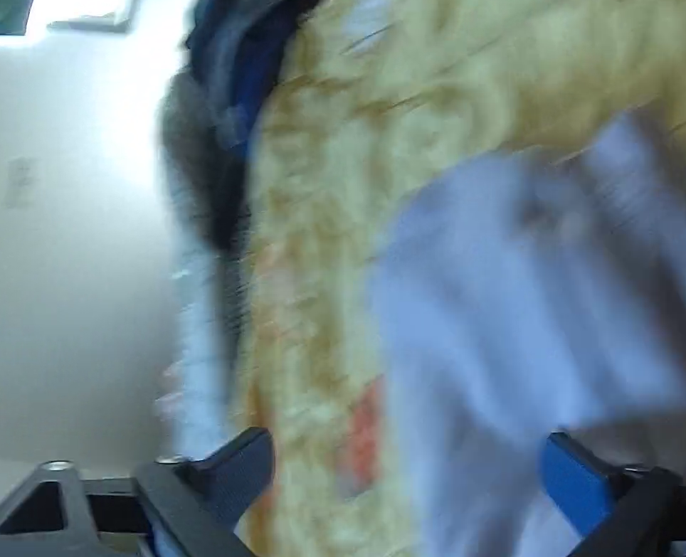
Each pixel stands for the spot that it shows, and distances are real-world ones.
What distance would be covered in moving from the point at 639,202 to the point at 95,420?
2.29 m

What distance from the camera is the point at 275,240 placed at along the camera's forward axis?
459 millimetres

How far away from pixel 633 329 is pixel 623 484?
0.146 feet

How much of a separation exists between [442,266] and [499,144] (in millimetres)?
60

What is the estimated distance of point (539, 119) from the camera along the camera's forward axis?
181 millimetres

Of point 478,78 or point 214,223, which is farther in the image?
point 214,223

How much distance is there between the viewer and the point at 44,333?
1868mm

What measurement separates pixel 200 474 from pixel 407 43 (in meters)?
0.27

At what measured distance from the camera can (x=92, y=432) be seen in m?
2.03

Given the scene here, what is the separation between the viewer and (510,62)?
199mm

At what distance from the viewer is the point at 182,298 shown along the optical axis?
124.8 centimetres

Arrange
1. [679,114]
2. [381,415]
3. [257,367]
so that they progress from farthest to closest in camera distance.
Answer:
1. [257,367]
2. [381,415]
3. [679,114]

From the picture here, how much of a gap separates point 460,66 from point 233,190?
25.20 inches

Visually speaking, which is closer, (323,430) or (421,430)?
(421,430)

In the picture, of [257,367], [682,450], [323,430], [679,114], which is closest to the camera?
[682,450]

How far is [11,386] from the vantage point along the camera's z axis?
1860 mm

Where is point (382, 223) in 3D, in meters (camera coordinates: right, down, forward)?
(0.022, -0.031, 0.298)

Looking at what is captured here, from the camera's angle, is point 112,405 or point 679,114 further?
point 112,405

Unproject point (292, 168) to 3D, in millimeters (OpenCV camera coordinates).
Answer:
(-45, -94, 449)

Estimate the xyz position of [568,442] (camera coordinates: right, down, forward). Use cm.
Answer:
(5.2, 3.8, 11.1)

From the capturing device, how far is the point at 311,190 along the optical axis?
0.40 metres

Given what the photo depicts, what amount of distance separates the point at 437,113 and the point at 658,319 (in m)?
0.17

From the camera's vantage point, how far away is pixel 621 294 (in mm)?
115
